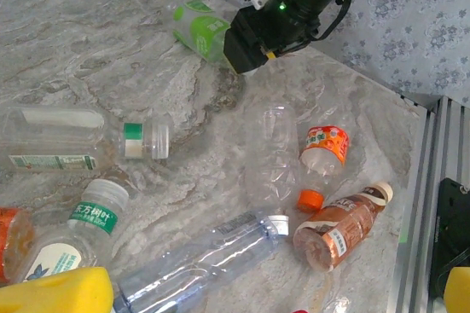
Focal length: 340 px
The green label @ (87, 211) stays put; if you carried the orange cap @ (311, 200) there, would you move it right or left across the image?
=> left
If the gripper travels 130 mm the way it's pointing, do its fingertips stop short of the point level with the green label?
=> yes
